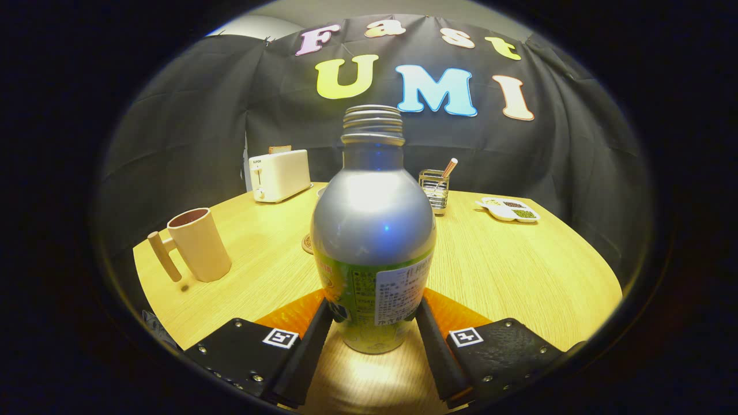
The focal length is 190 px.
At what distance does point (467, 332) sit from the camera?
6.6cm

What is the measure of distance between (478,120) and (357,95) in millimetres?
537

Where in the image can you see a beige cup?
(198, 242)

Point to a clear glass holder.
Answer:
[435,189]

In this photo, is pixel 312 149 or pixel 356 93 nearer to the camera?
pixel 356 93

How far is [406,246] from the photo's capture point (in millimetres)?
76

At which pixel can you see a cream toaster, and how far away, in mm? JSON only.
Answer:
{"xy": [279, 174], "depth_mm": 544}

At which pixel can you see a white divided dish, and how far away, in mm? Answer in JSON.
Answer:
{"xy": [508, 209], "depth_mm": 404}

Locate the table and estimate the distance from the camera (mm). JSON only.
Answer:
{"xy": [519, 270], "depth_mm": 206}

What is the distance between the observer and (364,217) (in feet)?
0.241

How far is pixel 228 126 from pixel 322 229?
4.296 ft

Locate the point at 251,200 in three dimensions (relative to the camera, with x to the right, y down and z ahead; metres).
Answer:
(-0.452, -0.060, 0.590)

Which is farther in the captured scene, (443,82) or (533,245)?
(443,82)

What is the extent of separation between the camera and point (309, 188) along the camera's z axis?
2.375ft

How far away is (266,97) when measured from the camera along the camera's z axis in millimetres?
800

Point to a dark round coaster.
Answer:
(307, 244)

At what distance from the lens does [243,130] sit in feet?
2.974

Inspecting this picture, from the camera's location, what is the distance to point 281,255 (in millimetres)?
284

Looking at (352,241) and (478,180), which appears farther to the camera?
(478,180)

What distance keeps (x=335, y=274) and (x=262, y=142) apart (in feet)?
3.937

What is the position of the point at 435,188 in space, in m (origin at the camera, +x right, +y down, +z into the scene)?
(0.137, -0.067, 0.399)

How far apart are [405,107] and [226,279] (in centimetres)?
84.8

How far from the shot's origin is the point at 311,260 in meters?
0.273
